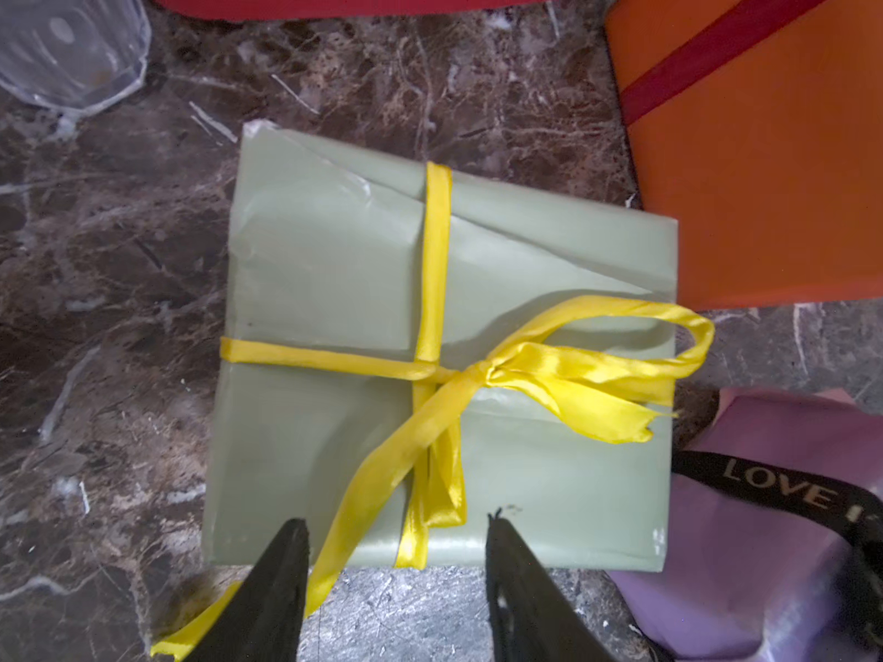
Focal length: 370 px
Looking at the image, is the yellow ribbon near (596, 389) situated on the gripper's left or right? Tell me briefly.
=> Hmm, right.
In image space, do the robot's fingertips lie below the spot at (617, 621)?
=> No.
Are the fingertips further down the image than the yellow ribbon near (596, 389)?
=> Yes.
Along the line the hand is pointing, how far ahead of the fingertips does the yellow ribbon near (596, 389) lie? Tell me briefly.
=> 0.043 metres ahead.
